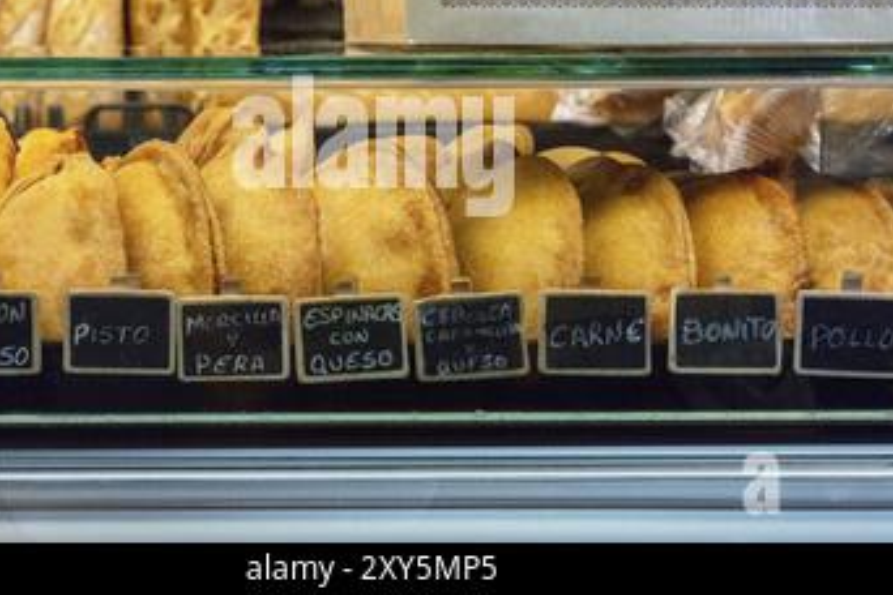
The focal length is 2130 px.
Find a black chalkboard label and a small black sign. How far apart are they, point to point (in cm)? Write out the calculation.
Black chalkboard label: pixel (351, 340), depth ≈ 142.0 cm
Small black sign: pixel (852, 335), depth ≈ 142.5 cm
Difference in the image plane ≈ 33.6 cm
Depth difference = 142.5 - 142.0 = 0.5 cm
Total distance = √(difference in the image plane² + depth difference²) = √(33.6² + 0.5²) = 33.6 cm
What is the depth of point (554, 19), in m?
1.309
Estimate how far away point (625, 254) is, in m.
1.457
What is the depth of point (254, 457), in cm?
136.3
